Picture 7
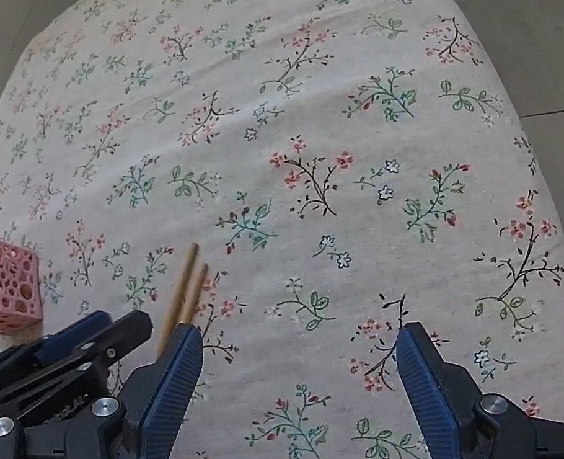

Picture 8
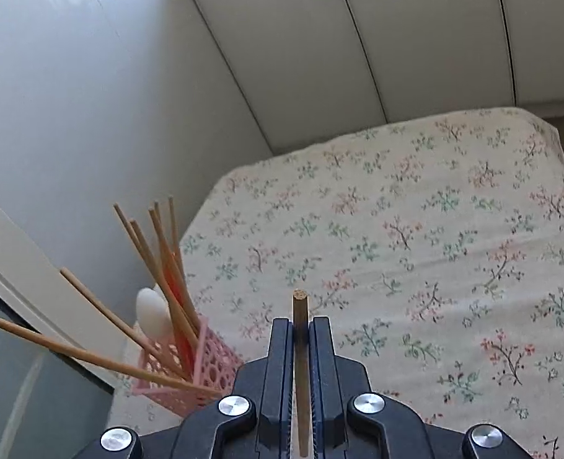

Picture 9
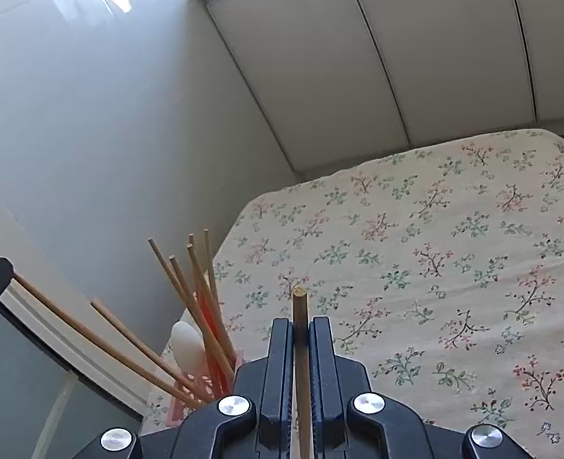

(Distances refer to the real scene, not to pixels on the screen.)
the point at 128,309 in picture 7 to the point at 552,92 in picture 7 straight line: 68.9 cm
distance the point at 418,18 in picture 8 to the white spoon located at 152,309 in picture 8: 92.4 cm
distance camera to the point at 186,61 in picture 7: 32.2 cm
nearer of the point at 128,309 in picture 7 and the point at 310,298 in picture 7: the point at 310,298 in picture 7
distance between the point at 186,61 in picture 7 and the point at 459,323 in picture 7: 31.0 cm
